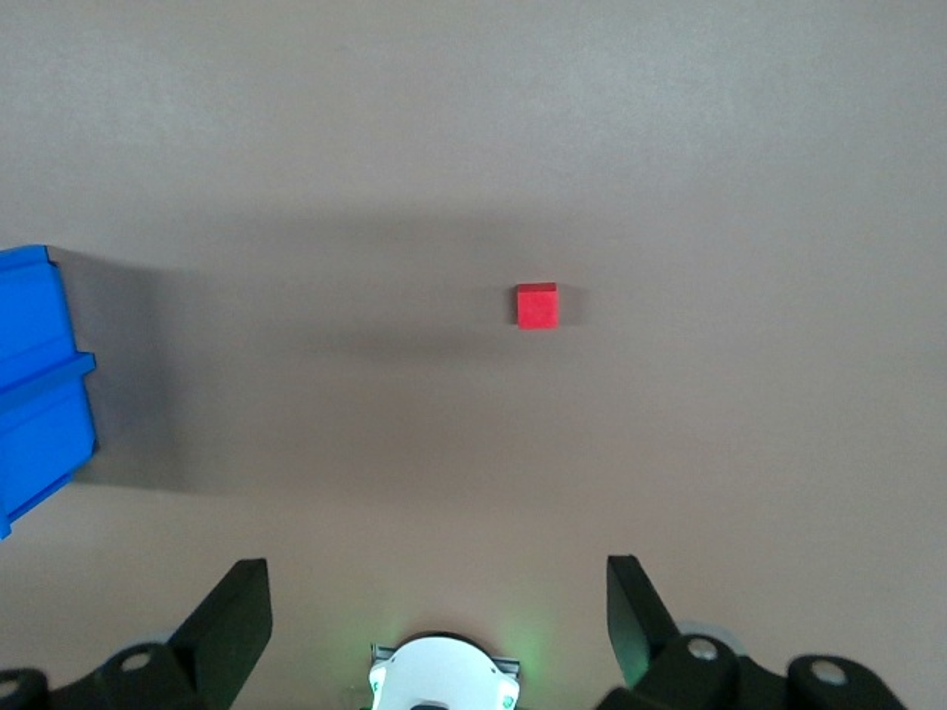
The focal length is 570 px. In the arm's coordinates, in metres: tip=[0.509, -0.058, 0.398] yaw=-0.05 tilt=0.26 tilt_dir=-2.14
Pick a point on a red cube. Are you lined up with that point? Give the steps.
Red cube: pixel (537, 299)
Spot straight below the gripper: (515, 278)
Offset right in the image: about 0.022 m
Offset up in the image: about -0.012 m
Image right, in the arm's axes = (cos(yaw), sin(yaw)) = (cos(-0.05), sin(-0.05)) = (0.999, -0.050)
Image up, in the arm's axes = (-sin(yaw), cos(yaw)) = (0.050, 0.999)
Move = offset right * image right + offset up * image up = 0.022 * (0.999, -0.050) + (-0.012) * (0.050, 0.999) = (0.021, -0.013) m
Target = tip + move = (0.509, -0.058) + (0.021, -0.013) = (0.530, -0.071) m
Length of the move = sqrt(0.021^2 + (-0.013)^2) = 0.025 m
Lined up (within 0.02 m)? 0.025 >= 0.02, so no
